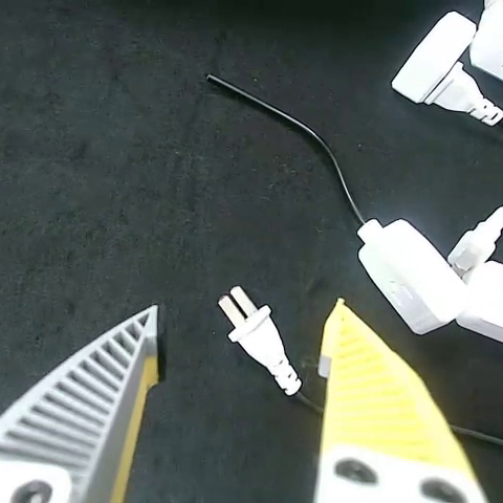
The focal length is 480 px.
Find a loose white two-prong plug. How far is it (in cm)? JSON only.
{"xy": [258, 336], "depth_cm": 21.8}
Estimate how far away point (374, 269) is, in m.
0.233
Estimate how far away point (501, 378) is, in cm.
22.5
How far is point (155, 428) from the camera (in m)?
0.213
